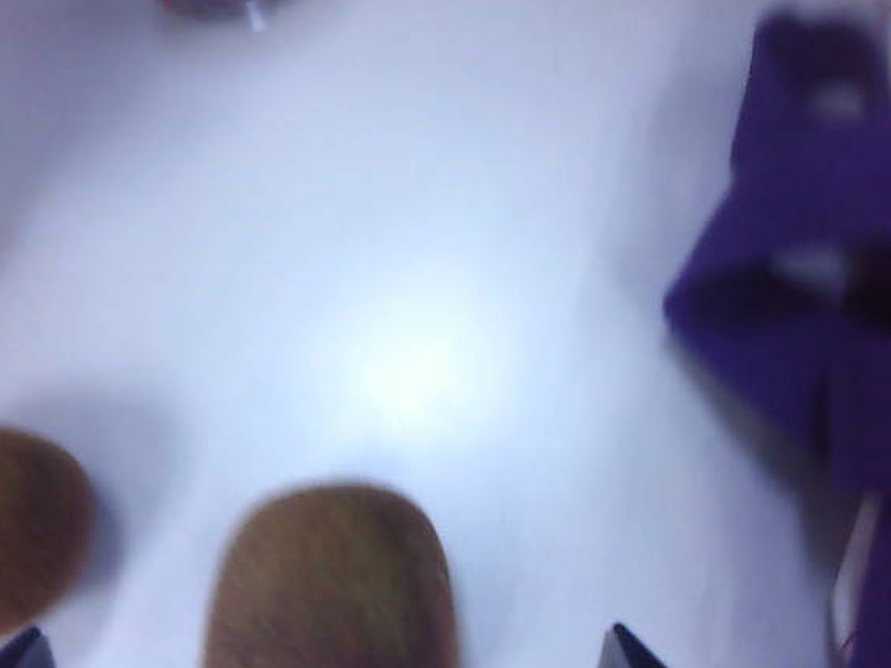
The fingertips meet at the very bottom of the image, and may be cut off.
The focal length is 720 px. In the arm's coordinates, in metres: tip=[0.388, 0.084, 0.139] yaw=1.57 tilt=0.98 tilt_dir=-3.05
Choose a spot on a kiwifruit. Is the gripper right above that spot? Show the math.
Kiwifruit: at (330, 640)
Where the gripper would land: (392, 653)
Gap right in the picture ≈ -0.012 m
Gap up in the picture ≈ 0.002 m
Picture right, in the arm's axes = (cos(yaw), sin(yaw)) = (cos(1.57), sin(1.57)) = (0.001, 1.000)
Picture up, in the arm's axes = (-sin(yaw), cos(yaw)) = (-1.000, 0.001)
Move = gap right · picture right + gap up · picture up = -0.012 · (0.001, 1.000) + 0.002 · (-1.000, 0.001) = (-0.002, -0.012) m
Target = tip + move = (0.388, 0.084) + (-0.002, -0.012) = (0.386, 0.072) m
Length of the move = √((-0.002)² + (-0.012)²) = 0.012 m
Lined up (within 0.02 m)? 0.012 < 0.02, so yes
